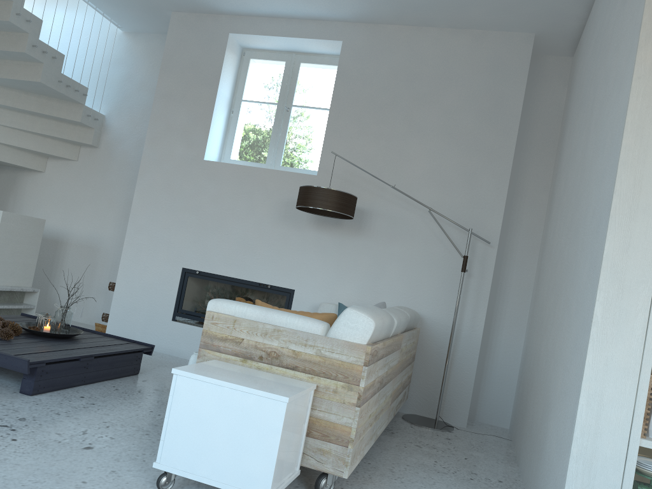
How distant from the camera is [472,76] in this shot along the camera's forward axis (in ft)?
15.4

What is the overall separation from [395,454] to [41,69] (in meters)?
4.68

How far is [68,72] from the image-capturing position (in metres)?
6.41

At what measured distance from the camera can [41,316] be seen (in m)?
3.99

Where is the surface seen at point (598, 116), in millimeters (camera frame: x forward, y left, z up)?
(2882, -1390, 688)

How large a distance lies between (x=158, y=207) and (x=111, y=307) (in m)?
1.06

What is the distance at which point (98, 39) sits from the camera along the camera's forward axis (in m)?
5.89

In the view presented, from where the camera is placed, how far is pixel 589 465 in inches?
83.0

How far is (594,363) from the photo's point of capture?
2.14 metres

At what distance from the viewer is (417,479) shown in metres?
2.98

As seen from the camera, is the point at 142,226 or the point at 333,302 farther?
the point at 142,226

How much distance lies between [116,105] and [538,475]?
5516 mm

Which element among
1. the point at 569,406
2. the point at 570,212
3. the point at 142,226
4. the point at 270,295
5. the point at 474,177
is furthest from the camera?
the point at 142,226

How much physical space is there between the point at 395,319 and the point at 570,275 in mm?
946

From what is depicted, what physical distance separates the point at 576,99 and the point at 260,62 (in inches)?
118

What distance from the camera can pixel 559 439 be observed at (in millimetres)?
2382

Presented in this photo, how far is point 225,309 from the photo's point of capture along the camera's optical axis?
2673mm

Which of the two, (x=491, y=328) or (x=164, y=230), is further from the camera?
(x=164, y=230)

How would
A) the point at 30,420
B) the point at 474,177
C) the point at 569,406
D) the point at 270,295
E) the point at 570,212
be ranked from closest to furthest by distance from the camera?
the point at 569,406, the point at 30,420, the point at 570,212, the point at 474,177, the point at 270,295

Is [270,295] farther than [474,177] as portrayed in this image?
Yes

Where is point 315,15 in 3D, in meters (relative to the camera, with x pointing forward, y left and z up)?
(5.02, 0.09, 2.10)

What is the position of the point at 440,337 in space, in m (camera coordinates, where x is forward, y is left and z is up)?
(4.56, -0.93, -0.69)

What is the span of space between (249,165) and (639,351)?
4.07 meters
